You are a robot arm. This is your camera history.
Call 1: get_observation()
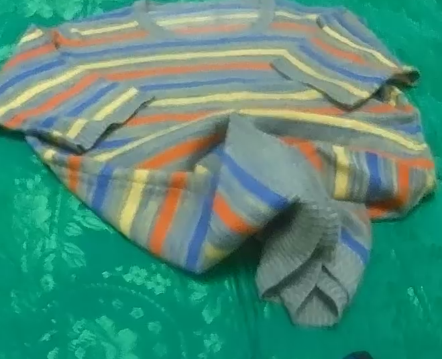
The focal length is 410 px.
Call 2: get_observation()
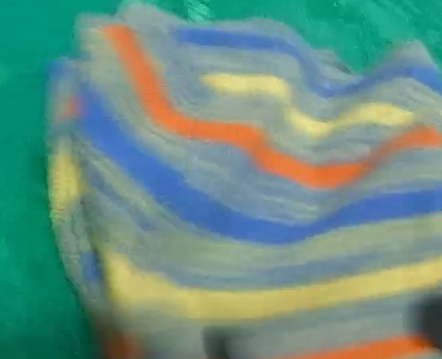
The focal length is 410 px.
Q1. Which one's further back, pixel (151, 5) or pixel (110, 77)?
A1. pixel (151, 5)

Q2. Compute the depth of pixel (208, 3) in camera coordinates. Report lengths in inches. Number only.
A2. 7.0

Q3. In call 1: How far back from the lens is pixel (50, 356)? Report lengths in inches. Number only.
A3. 10.5

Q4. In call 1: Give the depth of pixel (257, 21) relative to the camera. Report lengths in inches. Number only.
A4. 19.5

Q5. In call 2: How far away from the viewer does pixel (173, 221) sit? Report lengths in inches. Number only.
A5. 4.2

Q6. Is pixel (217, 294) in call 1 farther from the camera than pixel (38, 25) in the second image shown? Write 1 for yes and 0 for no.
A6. 1

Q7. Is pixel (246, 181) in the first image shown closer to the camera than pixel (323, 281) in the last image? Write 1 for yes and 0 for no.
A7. 0

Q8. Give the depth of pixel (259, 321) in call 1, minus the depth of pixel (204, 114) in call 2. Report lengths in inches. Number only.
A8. 6.5

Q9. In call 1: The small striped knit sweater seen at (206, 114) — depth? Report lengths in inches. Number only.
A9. 14.8

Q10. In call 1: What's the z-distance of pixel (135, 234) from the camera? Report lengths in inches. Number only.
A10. 12.7

